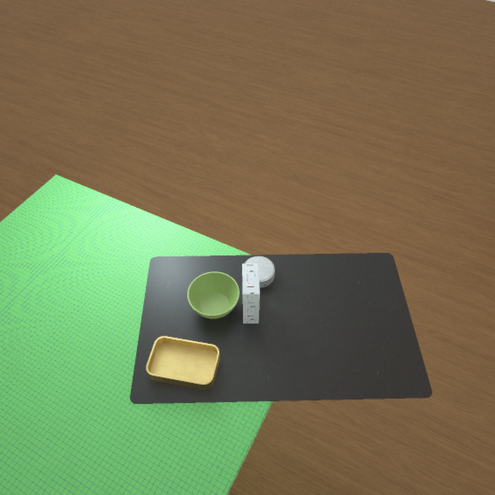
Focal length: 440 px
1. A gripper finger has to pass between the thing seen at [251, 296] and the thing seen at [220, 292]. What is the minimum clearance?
0.8 centimeters
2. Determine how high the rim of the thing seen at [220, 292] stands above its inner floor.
5.4 centimeters
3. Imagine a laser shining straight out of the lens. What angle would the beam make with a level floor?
51 degrees
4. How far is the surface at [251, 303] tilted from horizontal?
90 degrees
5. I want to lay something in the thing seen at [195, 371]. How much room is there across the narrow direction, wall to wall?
9.0 centimeters
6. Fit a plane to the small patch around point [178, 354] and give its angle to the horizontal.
0 degrees
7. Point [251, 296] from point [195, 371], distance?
21.8 centimeters
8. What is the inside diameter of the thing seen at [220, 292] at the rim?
12.3 centimeters
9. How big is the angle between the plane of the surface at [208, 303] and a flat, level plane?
0 degrees
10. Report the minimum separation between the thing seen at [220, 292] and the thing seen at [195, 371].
6.2 centimeters
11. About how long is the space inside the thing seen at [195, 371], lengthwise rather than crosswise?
14.8 centimeters
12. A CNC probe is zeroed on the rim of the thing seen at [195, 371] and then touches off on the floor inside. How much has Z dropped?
2.7 centimeters
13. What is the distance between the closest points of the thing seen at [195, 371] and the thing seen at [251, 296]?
9.8 centimeters
